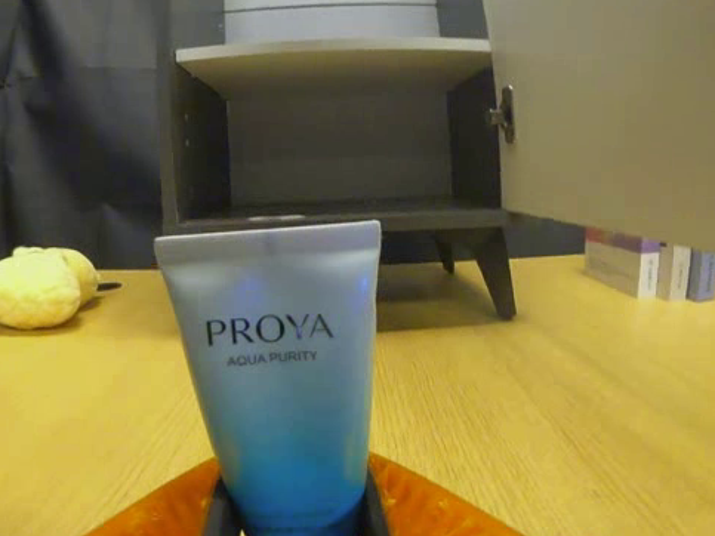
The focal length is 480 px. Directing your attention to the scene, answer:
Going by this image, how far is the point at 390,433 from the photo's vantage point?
28.5 centimetres

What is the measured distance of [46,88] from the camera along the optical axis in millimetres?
890

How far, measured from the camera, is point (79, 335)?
1.601 feet

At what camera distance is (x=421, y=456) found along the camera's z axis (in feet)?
0.830

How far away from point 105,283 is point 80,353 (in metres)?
0.340

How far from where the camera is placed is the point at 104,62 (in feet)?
2.993

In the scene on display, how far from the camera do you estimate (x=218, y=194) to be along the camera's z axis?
0.633m

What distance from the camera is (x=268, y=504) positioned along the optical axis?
0.106 metres

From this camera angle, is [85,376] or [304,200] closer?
[85,376]

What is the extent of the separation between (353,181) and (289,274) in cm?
64.8

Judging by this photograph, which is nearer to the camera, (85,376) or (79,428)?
(79,428)

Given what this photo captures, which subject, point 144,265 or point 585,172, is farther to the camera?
point 144,265

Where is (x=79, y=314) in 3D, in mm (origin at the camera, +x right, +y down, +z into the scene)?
(-371, 76, 574)

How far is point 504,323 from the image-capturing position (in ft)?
1.694

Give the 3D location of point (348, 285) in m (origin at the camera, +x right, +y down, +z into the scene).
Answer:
(-0.002, 0.004, 0.095)

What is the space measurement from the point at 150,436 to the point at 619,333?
0.438 m

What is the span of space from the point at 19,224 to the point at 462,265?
0.943 meters

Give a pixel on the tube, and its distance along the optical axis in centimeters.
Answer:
(279, 379), 9.6 centimeters
